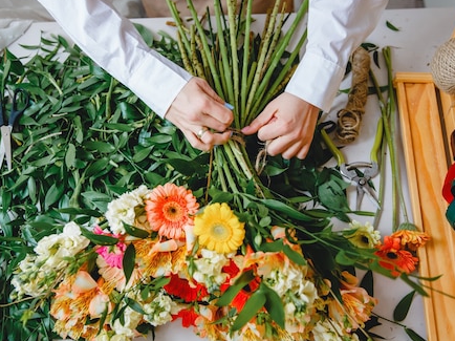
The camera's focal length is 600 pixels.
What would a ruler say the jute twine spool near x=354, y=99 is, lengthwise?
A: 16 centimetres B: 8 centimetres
A
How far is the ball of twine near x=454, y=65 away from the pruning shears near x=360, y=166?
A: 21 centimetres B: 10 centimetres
A
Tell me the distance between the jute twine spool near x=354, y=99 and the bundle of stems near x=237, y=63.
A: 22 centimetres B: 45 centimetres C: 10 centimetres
A
